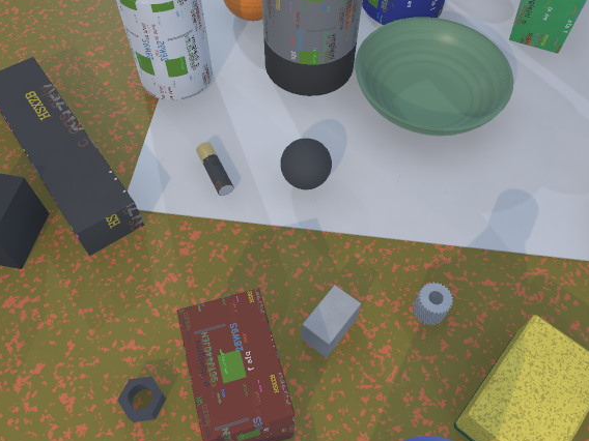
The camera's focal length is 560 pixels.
camera-to-box at [235, 375] distance: 0.324 m
depth reading for the battery at [215, 169]: 0.470 m
the nut at [132, 391] depth: 0.382 m
nearer item, the sponge at [533, 397] vs the surface at [43, 107]: the sponge at [533, 397]
depth margin the surface at [72, 404] over the surface at [276, 358]: 0.058 m
the surface at [492, 355] depth estimate: 0.405 m
camera-to-surface at [85, 163] distance: 0.446 m
viewer distance to the surface at [528, 383]: 0.355 m
